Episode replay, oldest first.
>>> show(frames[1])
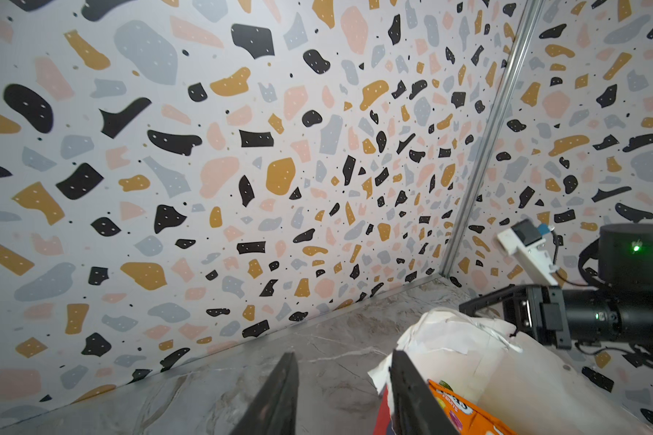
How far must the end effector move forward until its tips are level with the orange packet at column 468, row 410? I'd say 4.1 in.
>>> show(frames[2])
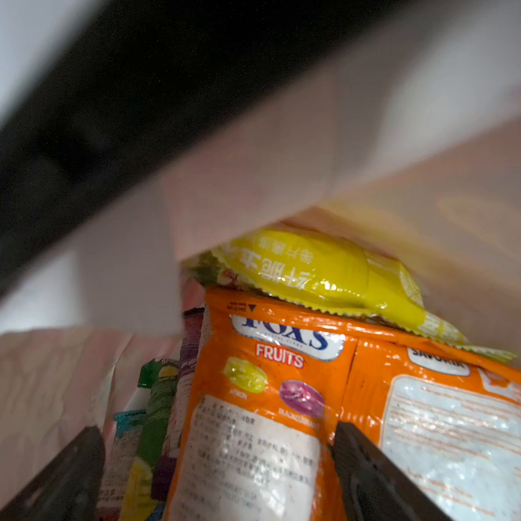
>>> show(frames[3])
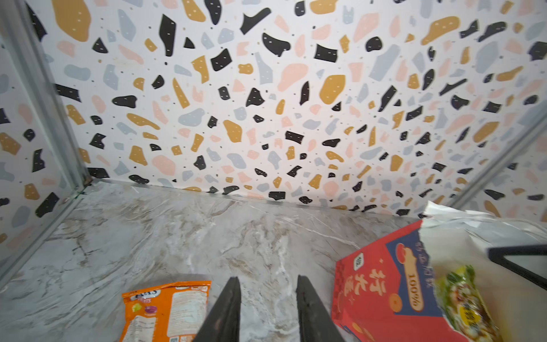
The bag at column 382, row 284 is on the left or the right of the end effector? Easy: right.
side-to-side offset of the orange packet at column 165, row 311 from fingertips 6.3 in left, more or less.
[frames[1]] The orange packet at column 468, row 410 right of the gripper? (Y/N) Y
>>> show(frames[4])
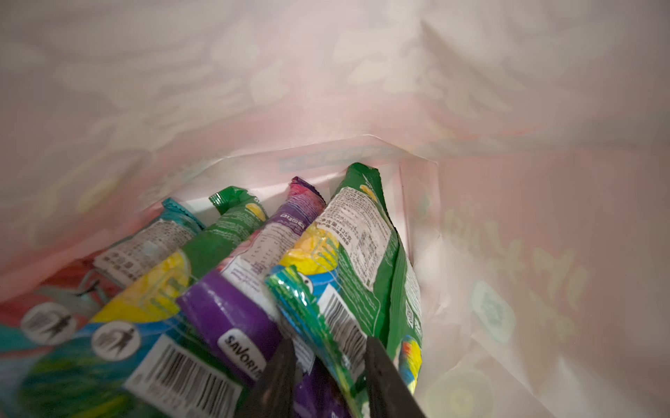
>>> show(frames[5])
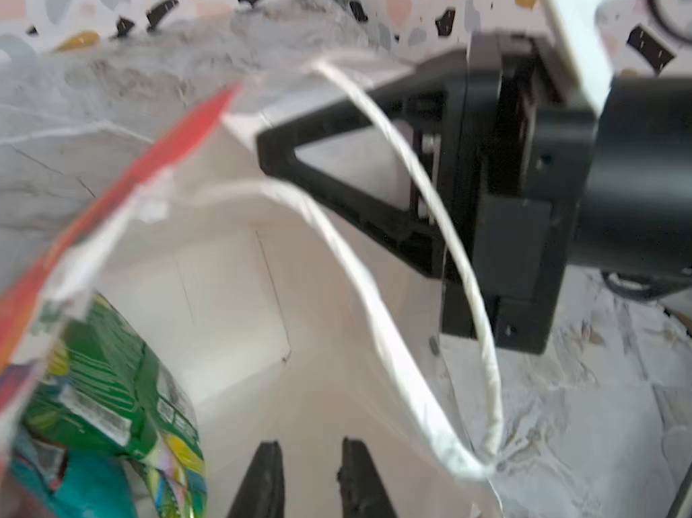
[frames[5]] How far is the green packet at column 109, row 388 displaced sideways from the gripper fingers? 4.2 in left, more or less.
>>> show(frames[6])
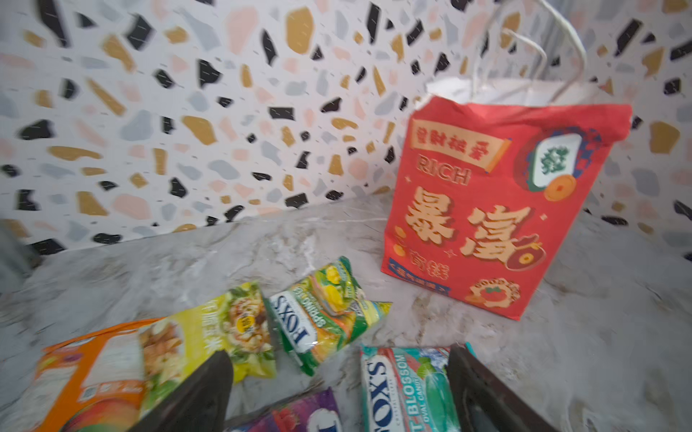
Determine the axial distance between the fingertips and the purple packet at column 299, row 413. Approximately 3.0 in.
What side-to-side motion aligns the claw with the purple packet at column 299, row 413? For the purple packet at column 299, row 413: 1.5 in left.
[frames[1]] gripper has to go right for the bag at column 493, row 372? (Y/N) Y
